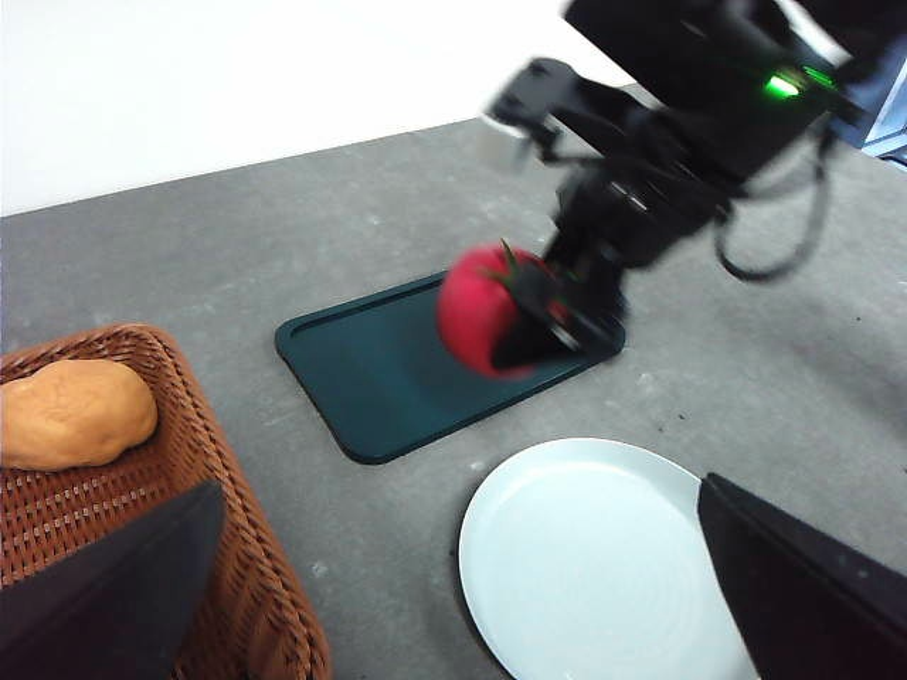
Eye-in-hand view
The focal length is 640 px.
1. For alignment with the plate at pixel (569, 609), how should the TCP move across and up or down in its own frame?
right 6.0 cm, down 20.8 cm
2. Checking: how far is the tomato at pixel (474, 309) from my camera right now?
39.4 cm
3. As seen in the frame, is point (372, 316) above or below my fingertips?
above
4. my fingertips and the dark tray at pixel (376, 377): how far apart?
38.5 cm
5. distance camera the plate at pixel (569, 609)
37.7 cm
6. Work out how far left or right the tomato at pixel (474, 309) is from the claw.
right 0.5 cm
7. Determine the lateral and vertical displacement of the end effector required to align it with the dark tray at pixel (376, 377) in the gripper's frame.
left 7.0 cm, down 13.2 cm
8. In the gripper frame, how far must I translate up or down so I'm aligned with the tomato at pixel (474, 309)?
down 4.9 cm
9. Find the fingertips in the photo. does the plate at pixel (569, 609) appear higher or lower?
lower
